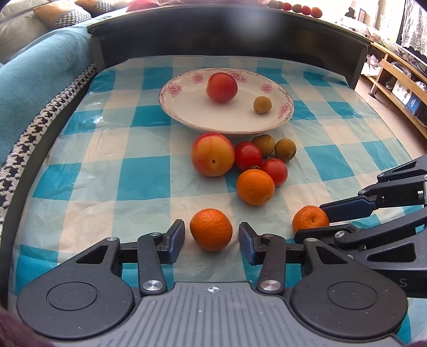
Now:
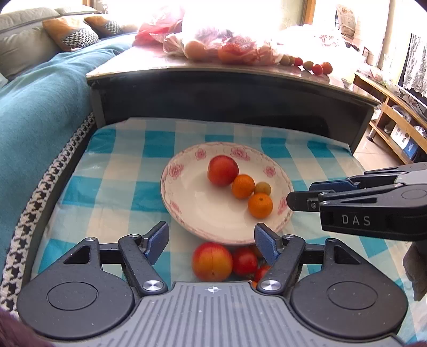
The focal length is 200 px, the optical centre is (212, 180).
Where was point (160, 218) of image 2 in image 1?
[160, 131]
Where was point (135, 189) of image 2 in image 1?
[135, 112]
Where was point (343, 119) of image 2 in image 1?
[337, 55]
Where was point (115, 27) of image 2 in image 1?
[106, 5]
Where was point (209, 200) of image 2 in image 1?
[208, 111]
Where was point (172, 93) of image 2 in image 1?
[168, 31]
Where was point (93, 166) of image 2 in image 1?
[94, 102]
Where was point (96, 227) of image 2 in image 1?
[95, 145]
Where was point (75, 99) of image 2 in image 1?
[75, 50]
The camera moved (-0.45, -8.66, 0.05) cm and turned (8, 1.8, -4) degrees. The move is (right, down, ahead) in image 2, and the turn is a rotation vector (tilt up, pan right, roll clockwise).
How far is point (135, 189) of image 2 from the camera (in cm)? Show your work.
Match in image 1: (135, 112)
Lens distortion: too large to triangulate
Estimated depth ≈ 28.4 cm
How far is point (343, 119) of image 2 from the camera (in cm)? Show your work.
Match in image 1: (337, 55)
Lens distortion: too large to triangulate
Estimated depth ≈ 40.1 cm
